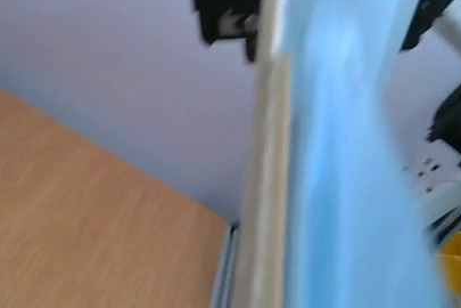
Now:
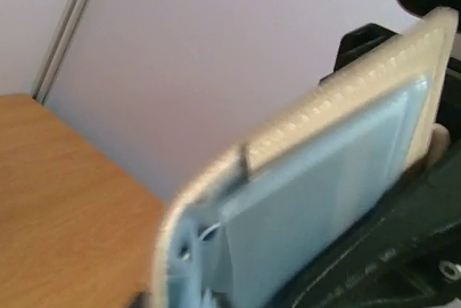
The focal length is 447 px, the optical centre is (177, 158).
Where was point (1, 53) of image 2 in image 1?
out of view
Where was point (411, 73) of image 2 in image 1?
moved
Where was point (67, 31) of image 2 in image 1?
out of view
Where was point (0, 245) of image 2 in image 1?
out of view
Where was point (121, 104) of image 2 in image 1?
[9, 28]
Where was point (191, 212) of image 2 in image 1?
moved
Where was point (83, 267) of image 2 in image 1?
out of view
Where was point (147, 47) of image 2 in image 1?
out of view
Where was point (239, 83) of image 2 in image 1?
out of view
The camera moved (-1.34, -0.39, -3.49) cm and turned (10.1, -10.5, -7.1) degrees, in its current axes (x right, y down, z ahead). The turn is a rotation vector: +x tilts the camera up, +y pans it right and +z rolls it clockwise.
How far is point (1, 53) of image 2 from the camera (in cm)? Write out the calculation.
Match in image 1: out of view, so can't triangulate
Depth by eye ≈ 80.9 cm
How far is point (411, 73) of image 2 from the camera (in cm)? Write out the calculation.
Match in image 1: it moved, so can't triangulate
Depth by eye ≈ 9.9 cm
